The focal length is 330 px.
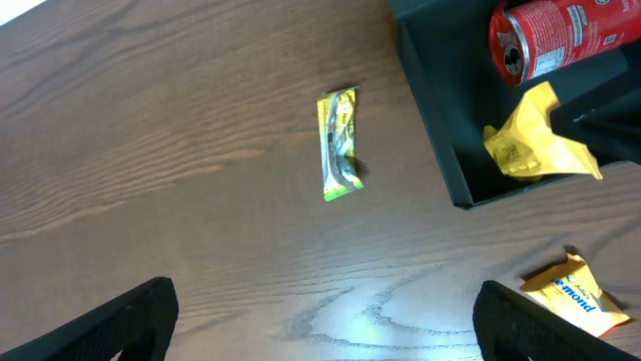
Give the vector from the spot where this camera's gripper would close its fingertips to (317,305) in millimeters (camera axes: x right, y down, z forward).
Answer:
(-5, 111, 283)

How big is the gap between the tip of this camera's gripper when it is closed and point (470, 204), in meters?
0.217

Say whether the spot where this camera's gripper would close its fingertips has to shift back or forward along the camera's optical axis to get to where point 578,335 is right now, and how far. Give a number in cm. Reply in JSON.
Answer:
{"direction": "back", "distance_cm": 3.3}

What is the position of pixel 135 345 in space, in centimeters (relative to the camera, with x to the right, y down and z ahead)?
(-4.6, 4.1, 8.0)

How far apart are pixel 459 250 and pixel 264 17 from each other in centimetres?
36.2

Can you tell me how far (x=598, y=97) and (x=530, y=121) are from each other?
36 millimetres

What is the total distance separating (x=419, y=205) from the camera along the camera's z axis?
35.5 centimetres

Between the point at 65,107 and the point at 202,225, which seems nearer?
the point at 202,225

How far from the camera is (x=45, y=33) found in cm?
50.6

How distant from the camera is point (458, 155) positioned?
34.4 centimetres

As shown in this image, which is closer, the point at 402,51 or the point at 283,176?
the point at 402,51

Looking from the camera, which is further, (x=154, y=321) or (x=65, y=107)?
(x=65, y=107)

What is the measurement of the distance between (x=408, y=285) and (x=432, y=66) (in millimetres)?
240

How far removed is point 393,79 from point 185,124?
0.898ft

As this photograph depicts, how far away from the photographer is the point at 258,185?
0.403 metres

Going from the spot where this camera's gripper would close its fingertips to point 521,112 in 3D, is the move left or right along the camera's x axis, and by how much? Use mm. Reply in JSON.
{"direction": "right", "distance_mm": 126}

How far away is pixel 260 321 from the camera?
39.5cm

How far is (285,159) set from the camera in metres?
0.396

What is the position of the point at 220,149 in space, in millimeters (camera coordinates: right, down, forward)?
(-131, -40, 419)

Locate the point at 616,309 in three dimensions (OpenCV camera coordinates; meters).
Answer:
(0.268, 0.117, 0.295)

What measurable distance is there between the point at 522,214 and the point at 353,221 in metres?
0.175

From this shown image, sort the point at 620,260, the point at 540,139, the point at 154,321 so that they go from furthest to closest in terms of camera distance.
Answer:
1. the point at 620,260
2. the point at 540,139
3. the point at 154,321

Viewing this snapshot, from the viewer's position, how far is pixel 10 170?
1.677ft

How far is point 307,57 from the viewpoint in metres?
0.395

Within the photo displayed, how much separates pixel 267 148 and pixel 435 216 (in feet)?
0.691

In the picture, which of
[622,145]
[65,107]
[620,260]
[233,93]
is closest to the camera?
[622,145]

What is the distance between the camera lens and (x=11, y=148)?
51.3cm
